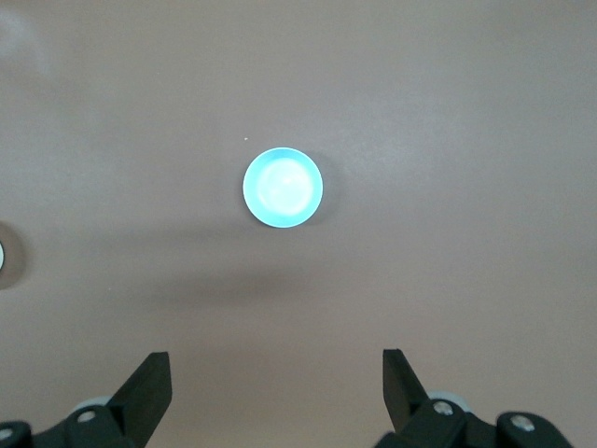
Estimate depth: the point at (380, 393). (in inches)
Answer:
Around 24.3 inches.
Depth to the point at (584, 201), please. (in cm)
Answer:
Around 56.9 centimetres.
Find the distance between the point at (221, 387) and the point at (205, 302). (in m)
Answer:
Around 0.155 metres.
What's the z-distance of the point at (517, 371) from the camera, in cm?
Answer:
Around 60.6 centimetres.
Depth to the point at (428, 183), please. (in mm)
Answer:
Around 576 millimetres.
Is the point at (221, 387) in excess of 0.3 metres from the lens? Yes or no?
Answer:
Yes.
